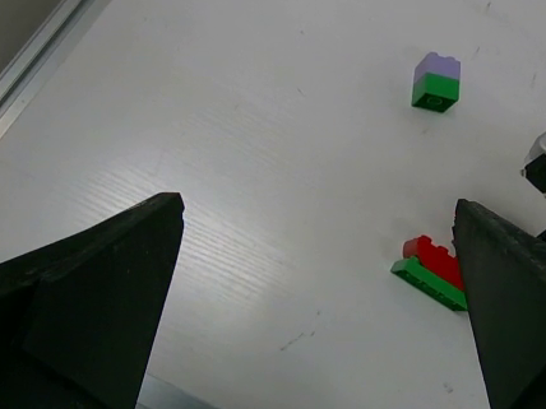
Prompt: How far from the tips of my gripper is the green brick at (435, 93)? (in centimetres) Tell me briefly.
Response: Distance is 29.6 cm.

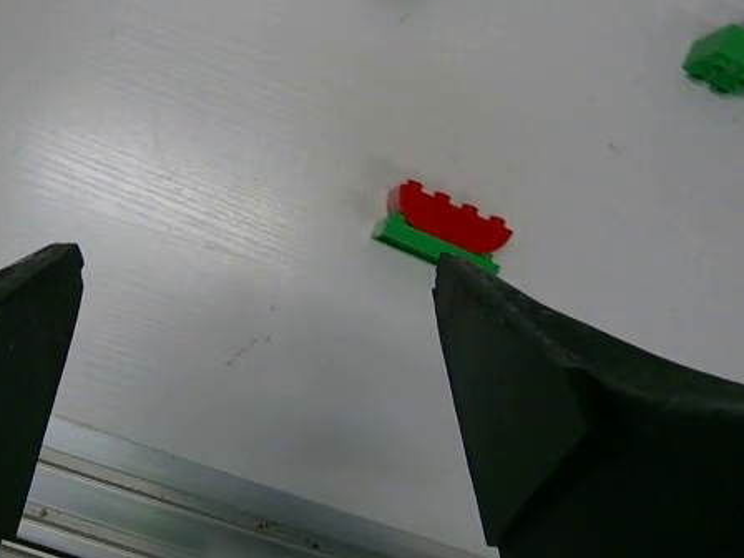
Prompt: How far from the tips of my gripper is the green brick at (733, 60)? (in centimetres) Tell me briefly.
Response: Distance is 33.9 cm.

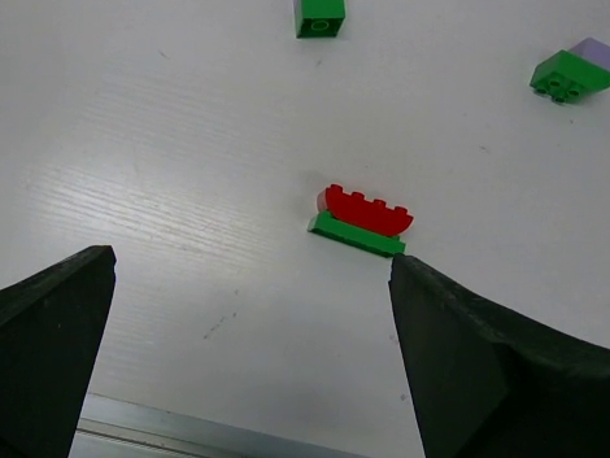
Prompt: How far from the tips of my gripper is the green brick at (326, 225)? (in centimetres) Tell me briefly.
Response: Distance is 19.6 cm.

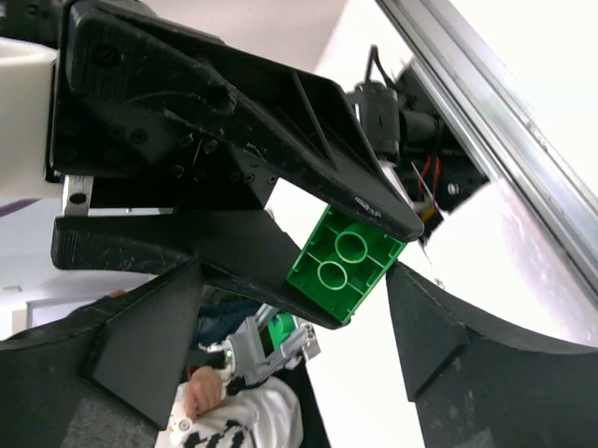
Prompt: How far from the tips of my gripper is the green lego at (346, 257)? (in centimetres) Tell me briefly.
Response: Distance is 2.5 cm.

